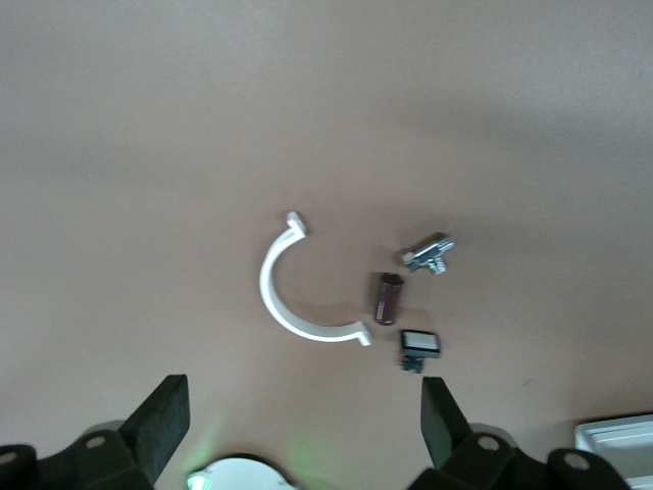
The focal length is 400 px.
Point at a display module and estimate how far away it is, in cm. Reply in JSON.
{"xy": [420, 344], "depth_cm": 51.1}
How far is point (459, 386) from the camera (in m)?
0.570
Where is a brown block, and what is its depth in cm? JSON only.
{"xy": [388, 299], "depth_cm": 48.6}
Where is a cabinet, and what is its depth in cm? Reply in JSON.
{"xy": [617, 437], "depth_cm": 55.7}
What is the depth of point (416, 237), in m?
0.473
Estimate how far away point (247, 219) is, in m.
0.476
